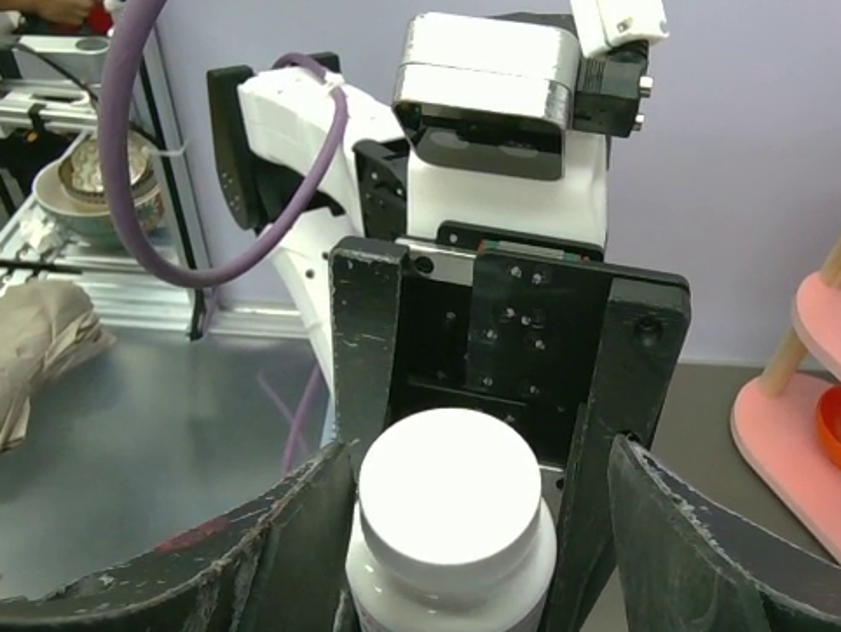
> Please give distance of the white bottle at pixel (452,545) from the lid at pixel (449,480). Tell me briefly.
About 1.5 cm, straight-line.
> Exceeds 7 cm in width: the lid at pixel (449,480)? Write 1 for yes and 0 for no.
0
